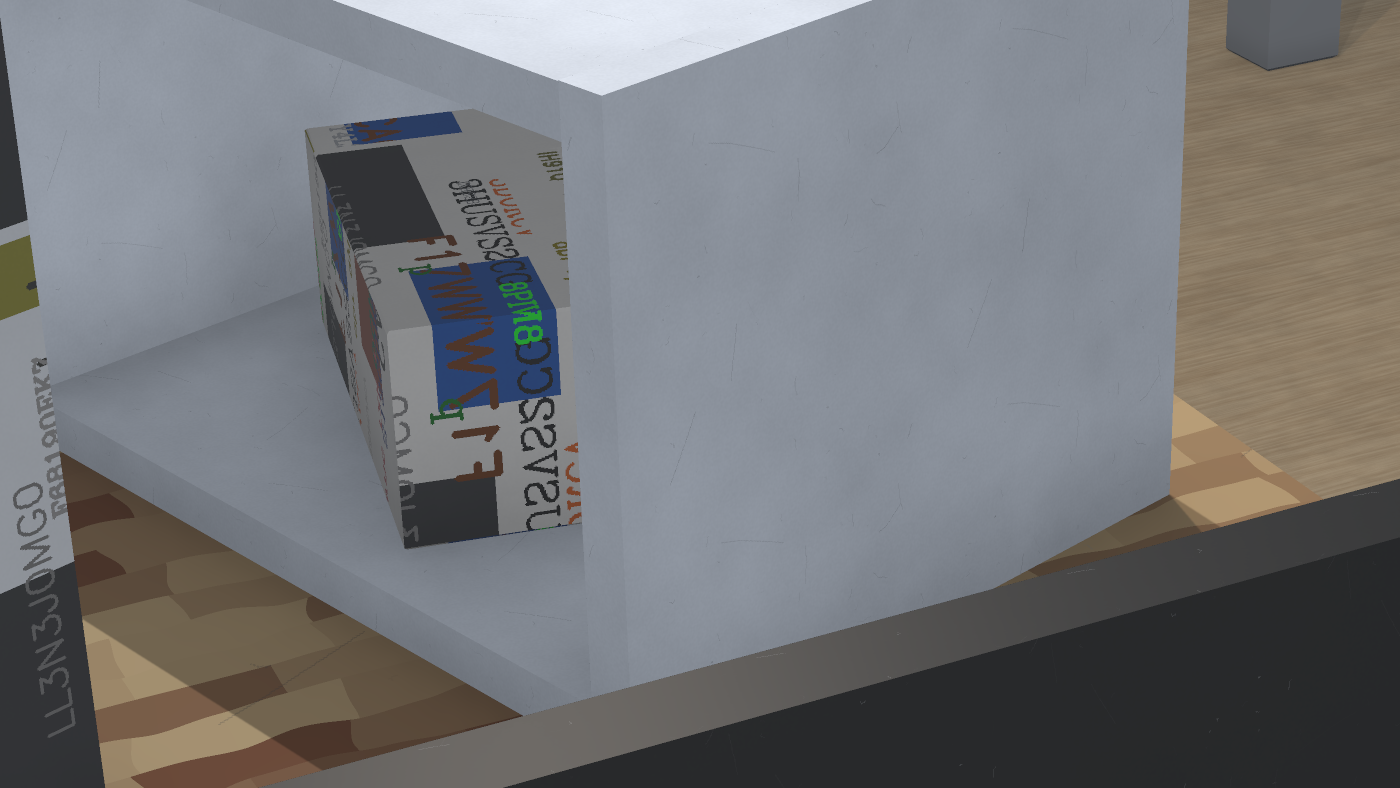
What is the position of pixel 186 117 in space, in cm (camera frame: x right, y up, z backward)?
(-15.4, 8.3, -93.6)

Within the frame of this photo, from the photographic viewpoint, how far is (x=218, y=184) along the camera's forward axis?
952 mm

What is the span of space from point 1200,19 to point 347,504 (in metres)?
2.981

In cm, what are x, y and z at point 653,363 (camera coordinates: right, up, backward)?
(-1.1, 0.7, -71.5)

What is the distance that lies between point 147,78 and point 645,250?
0.897 feet

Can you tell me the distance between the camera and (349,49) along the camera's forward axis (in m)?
0.744

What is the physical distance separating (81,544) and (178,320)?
0.353ft

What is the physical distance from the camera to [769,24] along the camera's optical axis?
71.6cm

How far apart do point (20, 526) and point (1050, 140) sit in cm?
27.8

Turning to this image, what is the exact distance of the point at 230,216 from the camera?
95.9 centimetres

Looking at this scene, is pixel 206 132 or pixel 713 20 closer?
pixel 713 20

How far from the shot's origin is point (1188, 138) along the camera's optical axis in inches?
132.94

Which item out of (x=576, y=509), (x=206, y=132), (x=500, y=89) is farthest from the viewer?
(x=206, y=132)

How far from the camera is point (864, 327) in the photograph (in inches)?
30.06

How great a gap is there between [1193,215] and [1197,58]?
1.527 feet

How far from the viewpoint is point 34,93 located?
2.940ft

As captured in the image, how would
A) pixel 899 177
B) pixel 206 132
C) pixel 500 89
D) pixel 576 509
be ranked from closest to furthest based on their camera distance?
pixel 500 89 < pixel 899 177 < pixel 576 509 < pixel 206 132

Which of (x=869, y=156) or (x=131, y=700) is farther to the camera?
(x=131, y=700)

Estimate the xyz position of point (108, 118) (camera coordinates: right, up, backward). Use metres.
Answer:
(-0.174, 0.081, -0.917)

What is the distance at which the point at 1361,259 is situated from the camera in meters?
3.074

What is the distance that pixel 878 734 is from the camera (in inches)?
22.57

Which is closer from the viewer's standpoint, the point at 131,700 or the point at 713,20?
the point at 713,20

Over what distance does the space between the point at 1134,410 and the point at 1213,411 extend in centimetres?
196.1
